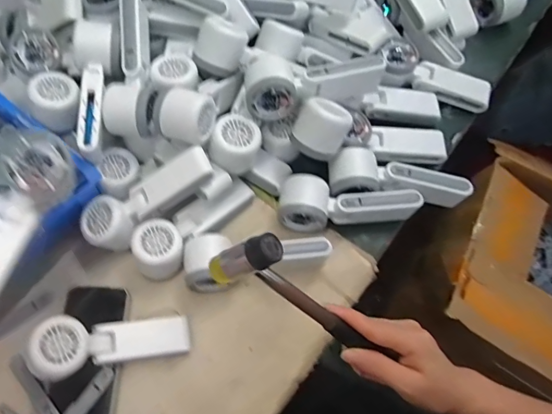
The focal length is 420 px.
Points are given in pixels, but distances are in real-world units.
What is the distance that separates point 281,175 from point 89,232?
0.244 metres

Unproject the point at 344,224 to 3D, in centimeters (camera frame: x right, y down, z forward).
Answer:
(8.3, 2.2, 52.7)

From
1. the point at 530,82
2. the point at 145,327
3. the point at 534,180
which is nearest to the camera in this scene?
the point at 145,327

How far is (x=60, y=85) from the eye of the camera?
1.542 ft

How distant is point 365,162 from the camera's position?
518 millimetres

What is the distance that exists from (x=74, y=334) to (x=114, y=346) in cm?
4.4

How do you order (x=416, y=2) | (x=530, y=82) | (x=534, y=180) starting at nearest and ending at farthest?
1. (x=416, y=2)
2. (x=534, y=180)
3. (x=530, y=82)

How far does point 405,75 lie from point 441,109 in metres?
0.076

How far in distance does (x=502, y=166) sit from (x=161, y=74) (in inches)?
26.16

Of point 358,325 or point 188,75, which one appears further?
point 188,75

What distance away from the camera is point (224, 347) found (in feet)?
1.519

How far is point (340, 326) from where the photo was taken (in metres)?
0.363

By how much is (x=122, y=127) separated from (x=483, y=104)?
0.484m

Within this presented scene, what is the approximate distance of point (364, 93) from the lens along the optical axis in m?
0.561

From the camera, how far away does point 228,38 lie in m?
0.488

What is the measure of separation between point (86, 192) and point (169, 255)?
12.0 cm

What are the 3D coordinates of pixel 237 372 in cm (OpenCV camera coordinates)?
(-4.3, 18.1, 45.4)

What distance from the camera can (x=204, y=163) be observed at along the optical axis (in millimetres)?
454

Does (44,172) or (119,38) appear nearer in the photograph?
(44,172)

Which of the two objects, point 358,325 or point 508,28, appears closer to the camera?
point 358,325

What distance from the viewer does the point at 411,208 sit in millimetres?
519

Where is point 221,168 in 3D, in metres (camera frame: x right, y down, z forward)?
(-0.067, -0.047, 0.501)

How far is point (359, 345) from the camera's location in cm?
36.5
